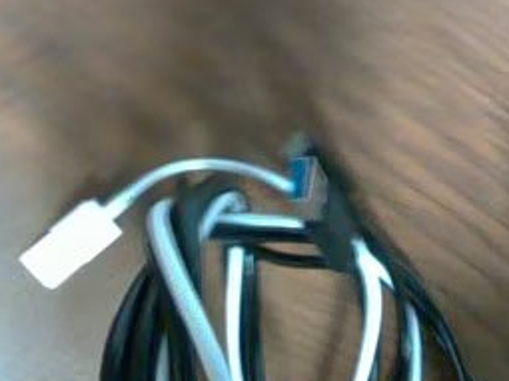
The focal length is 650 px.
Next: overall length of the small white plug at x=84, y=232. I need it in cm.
~2.8cm
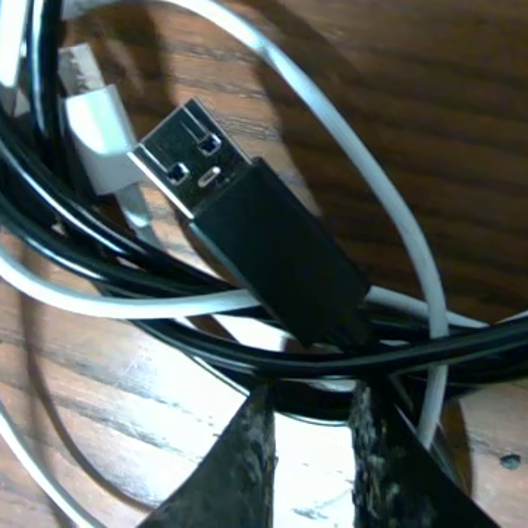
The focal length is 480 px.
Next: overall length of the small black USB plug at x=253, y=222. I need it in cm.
~4.9cm
